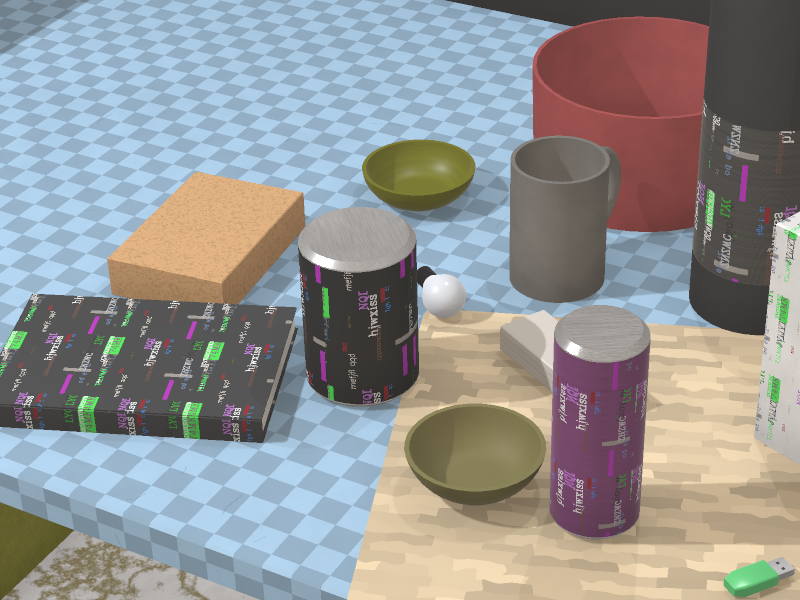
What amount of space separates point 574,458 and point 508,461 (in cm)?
9.2

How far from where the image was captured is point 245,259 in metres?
1.29

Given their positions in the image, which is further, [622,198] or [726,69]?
[622,198]

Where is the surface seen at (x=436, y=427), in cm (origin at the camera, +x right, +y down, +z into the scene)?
(2.2, 7.8, 113.4)

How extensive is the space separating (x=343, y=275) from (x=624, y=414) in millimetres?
206

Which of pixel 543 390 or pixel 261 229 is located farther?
pixel 261 229

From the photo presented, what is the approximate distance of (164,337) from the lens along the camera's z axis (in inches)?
48.30

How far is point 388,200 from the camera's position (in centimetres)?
137.1

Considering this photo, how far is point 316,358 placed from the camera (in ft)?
3.86

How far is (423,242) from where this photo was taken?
1.35 meters

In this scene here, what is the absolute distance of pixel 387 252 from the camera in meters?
1.14

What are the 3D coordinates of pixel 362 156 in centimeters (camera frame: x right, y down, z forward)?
(-3.0, -11.4, 146.3)

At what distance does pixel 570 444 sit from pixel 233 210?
1.298ft

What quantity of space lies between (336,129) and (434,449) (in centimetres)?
44.2

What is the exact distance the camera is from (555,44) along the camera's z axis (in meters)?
1.42

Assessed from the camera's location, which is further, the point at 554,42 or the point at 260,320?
the point at 554,42

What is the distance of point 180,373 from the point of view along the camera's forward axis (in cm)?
119.2
